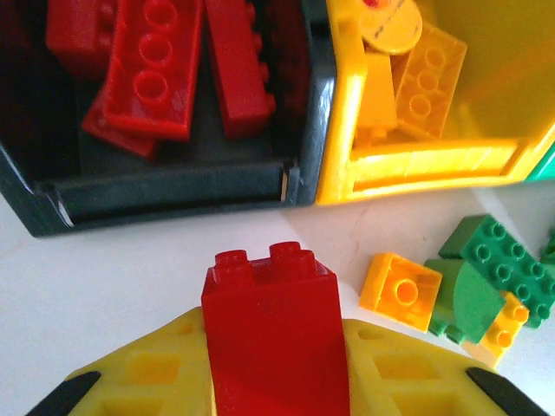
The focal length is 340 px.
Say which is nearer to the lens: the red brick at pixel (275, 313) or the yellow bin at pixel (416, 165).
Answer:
The red brick
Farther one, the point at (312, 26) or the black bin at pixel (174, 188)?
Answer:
The black bin at pixel (174, 188)
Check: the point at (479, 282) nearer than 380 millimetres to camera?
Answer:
Yes
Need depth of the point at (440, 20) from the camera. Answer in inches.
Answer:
8.5 inches
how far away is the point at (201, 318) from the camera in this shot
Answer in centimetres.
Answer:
8.7 centimetres
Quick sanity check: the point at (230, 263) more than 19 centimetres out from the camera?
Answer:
No
